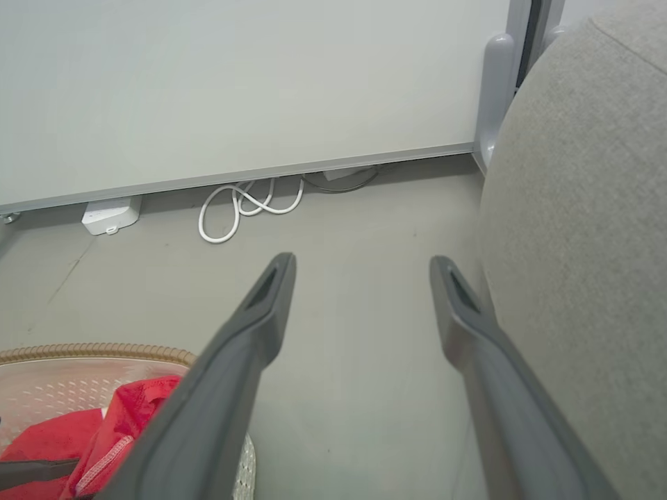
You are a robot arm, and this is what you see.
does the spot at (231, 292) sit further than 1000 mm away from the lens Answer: no
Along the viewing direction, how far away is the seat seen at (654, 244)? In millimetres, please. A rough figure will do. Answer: 117 mm
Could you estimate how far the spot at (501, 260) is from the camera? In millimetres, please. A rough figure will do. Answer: 269 mm
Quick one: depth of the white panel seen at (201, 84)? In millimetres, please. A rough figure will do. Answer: 497 mm
